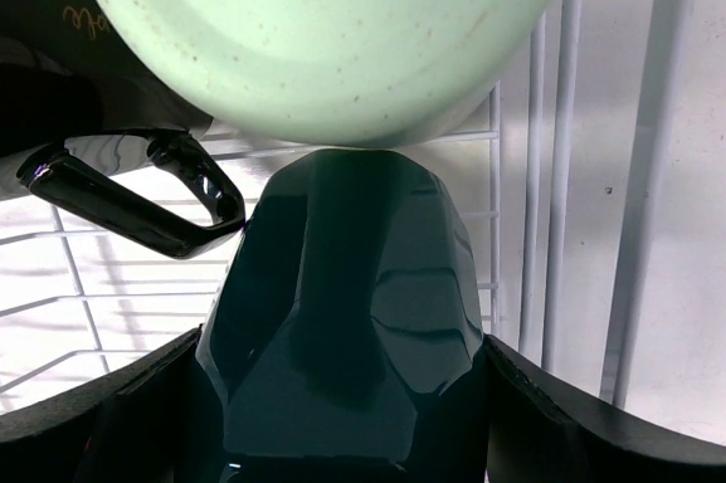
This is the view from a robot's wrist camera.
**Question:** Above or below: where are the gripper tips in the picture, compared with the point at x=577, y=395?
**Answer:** The gripper tips appear above the point at x=577, y=395 in the picture.

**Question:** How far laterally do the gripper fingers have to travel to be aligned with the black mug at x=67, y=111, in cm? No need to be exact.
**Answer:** My estimate is 6 cm left.

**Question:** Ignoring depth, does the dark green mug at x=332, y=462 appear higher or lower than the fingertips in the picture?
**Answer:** The dark green mug at x=332, y=462 is lower in the picture.

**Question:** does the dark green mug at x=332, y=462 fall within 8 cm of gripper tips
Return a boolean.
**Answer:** true

